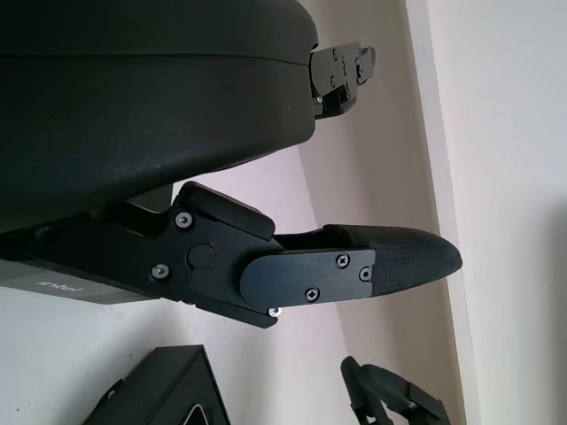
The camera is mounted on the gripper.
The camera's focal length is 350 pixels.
more distant: the spot at pixel column 391, row 111 or the spot at pixel column 136, row 351 = spot at pixel column 391, row 111
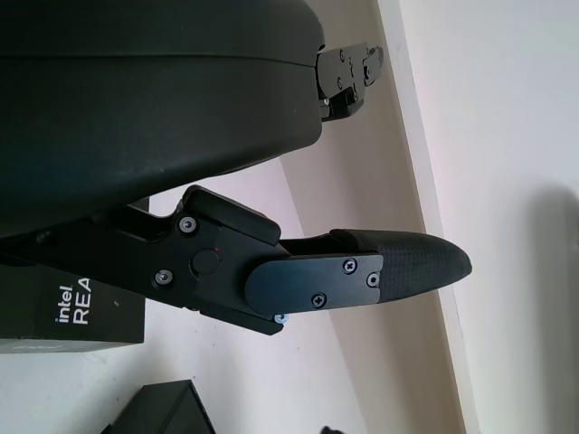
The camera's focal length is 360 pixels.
more distant: the spot at pixel column 80, row 414 or the spot at pixel column 453, row 156 = spot at pixel column 453, row 156
